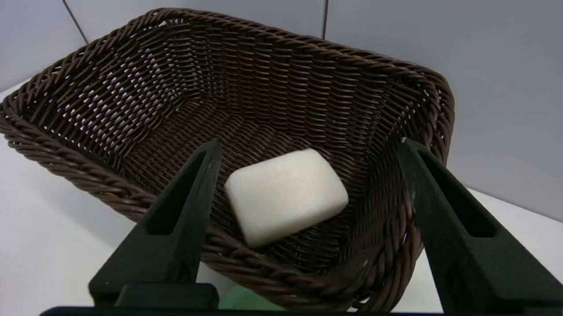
### Of the two, the spot at <147, 102> and the spot at <445, 66>, which one is farther back?
the spot at <147, 102>

### The spot at <31, 106> vs the spot at <110, 268>, which is nearer the lens?
the spot at <110, 268>

### Compute the depth of the spot at <343, 69> in camera coordinates. [centimetres] Roughly is fine.
24 centimetres

